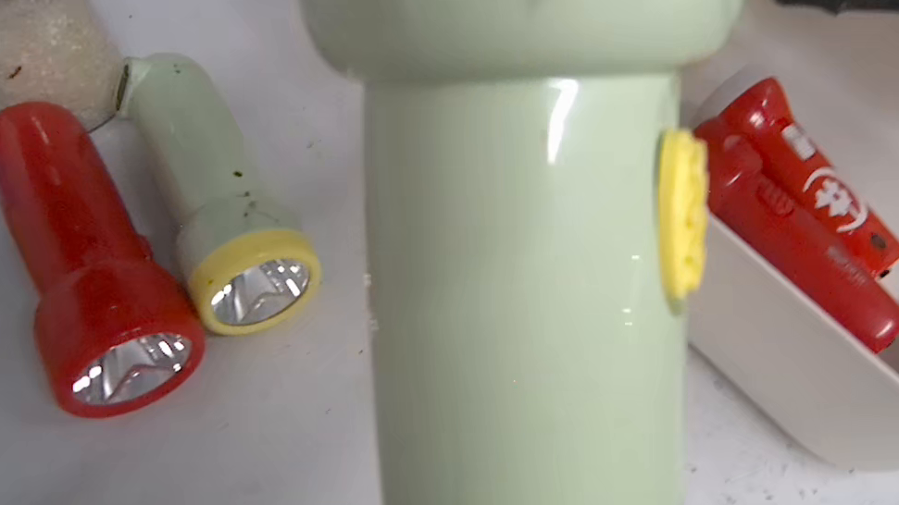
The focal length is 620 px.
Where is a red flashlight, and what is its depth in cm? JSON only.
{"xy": [114, 326], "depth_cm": 19.7}
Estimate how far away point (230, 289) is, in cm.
22.3
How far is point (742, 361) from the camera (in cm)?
25.4
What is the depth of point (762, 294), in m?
0.222
